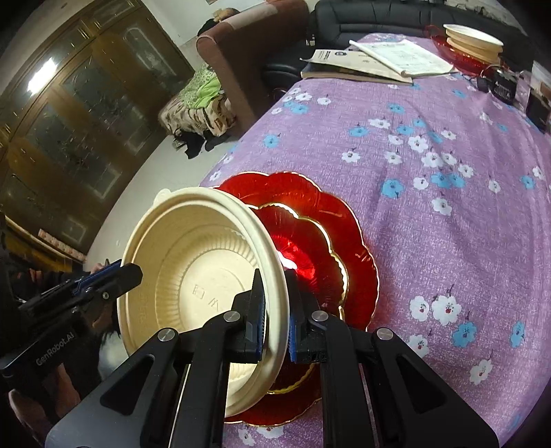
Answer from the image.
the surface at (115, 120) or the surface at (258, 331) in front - The surface at (258, 331).
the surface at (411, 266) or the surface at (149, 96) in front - The surface at (411, 266).
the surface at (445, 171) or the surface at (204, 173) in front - The surface at (445, 171).
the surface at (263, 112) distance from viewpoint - 1.23 metres.
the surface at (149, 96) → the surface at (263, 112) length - 1.98 metres.
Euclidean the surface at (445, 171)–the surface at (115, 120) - 2.96 metres.
